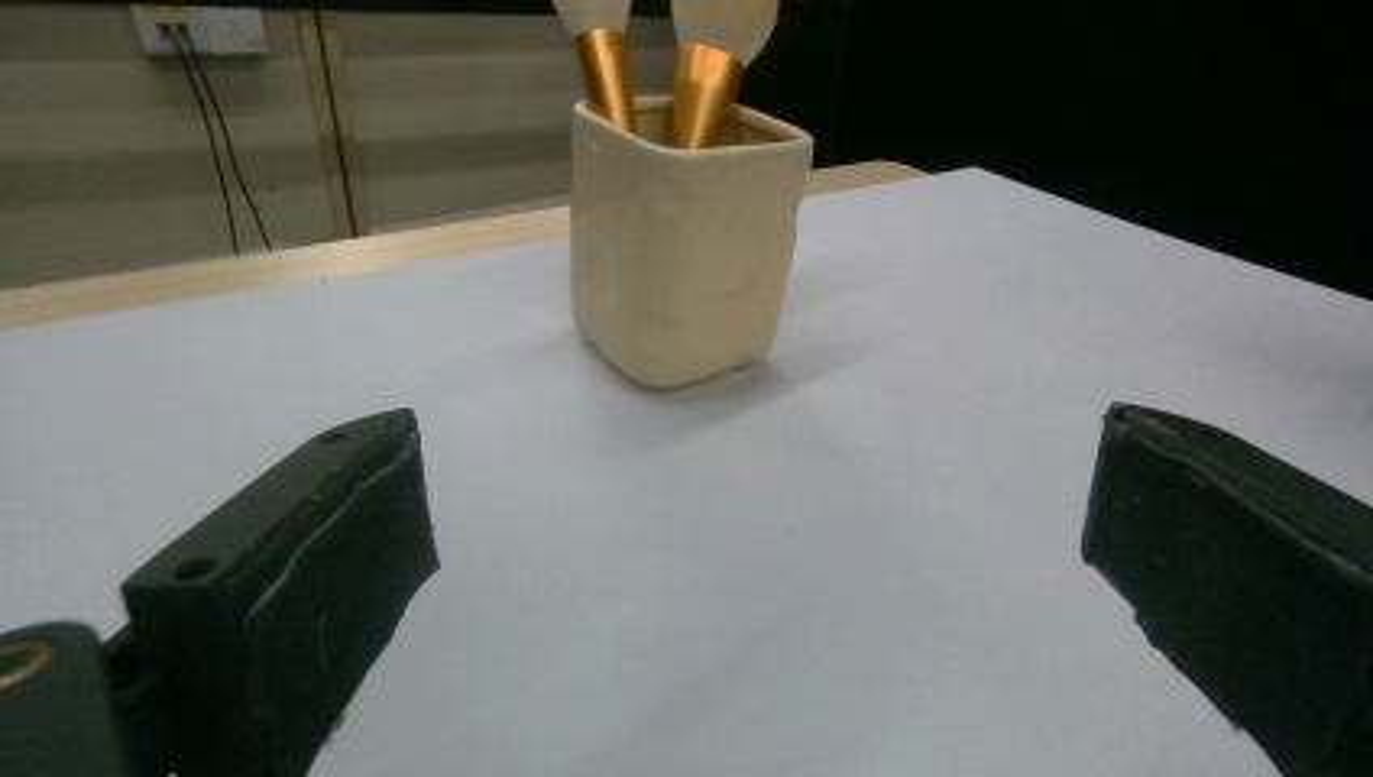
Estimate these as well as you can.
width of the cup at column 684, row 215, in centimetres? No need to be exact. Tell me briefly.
I'd say 10 cm.
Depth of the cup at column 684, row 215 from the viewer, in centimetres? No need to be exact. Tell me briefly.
Roughly 26 cm from the viewpoint.
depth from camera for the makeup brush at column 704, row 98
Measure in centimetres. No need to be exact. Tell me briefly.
I'd say 31 cm.
